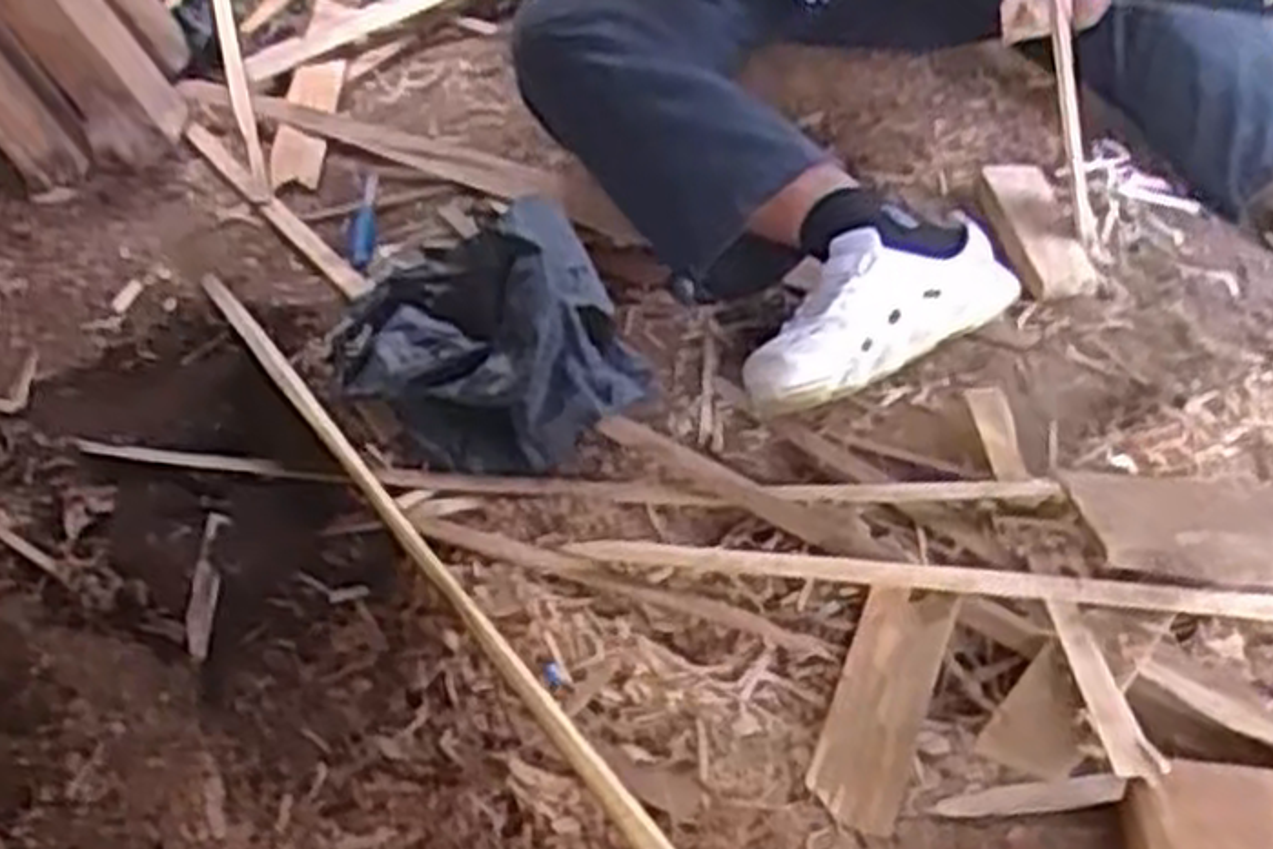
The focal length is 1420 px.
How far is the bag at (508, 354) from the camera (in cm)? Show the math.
Edges: (338, 391), (593, 260)
True size ≈ 23.8 cm
Size in the image = √((593 − 338)² + (391 − 260)²) = 287 px
Distance from the camera = focal length × true size / size in the image = 1420 × 23.8 / 287 = 117.8 cm
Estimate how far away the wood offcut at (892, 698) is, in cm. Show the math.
Edges: (919, 592), (843, 825)
True size ≈ 15.8 cm
Size in the image = √((919 − 843)² + (825 − 592)²) = 245 px
Distance from the camera = focal length × true size / size in the image = 1420 × 15.8 / 245 = 91.6 cm
